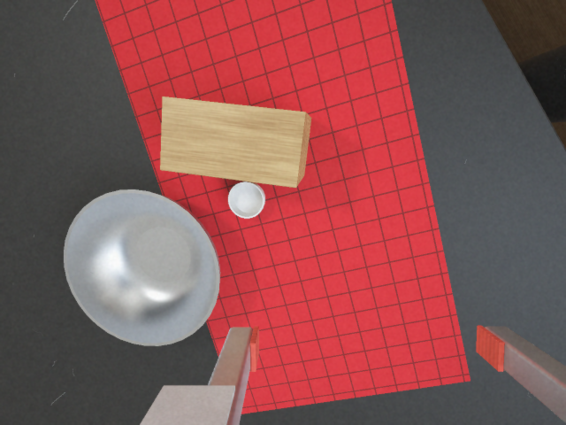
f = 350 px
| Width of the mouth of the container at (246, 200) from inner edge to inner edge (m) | 0.030 m |
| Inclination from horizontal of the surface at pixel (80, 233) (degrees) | 70 deg |
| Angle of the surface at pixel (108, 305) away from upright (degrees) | 27 deg |
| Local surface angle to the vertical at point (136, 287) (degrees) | 54 deg |
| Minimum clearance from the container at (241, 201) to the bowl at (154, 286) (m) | 0.028 m |
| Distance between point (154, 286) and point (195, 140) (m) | 0.179 m |
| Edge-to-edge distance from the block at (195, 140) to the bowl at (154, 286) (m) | 0.027 m |
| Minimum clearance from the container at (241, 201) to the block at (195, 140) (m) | 0.010 m |
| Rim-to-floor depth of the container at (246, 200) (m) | 0.011 m |
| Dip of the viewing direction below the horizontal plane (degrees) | 76 deg |
